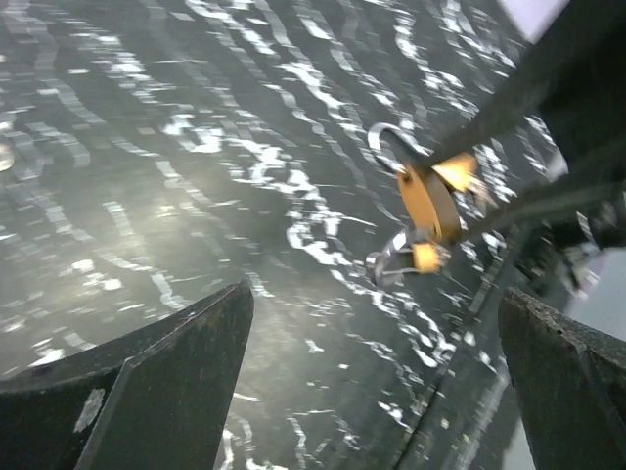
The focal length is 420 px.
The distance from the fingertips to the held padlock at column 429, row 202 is 6 cm.
